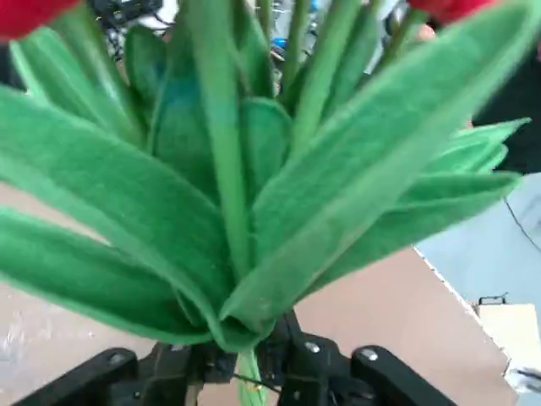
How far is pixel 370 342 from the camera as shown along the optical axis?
0.696 meters

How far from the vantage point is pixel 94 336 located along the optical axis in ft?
1.772

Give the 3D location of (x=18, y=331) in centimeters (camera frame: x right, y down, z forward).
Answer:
(-40.0, 19.7, 50.9)

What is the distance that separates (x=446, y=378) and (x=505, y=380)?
18.2cm

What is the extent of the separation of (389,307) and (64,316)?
636 millimetres

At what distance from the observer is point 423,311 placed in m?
0.757

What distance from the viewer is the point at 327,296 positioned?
2.260ft

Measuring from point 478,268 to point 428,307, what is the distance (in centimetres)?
138.1

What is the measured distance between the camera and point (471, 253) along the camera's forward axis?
73.83 inches

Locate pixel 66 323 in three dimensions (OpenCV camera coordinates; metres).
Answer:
(-0.339, 0.192, 0.531)

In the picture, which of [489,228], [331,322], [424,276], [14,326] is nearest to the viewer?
[14,326]

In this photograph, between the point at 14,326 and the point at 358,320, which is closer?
the point at 14,326

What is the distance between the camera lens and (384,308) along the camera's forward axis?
2.381ft

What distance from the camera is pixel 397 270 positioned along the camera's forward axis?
2.490ft

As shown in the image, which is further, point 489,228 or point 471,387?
point 489,228

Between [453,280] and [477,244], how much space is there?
334 mm

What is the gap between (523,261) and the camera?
203.4 centimetres
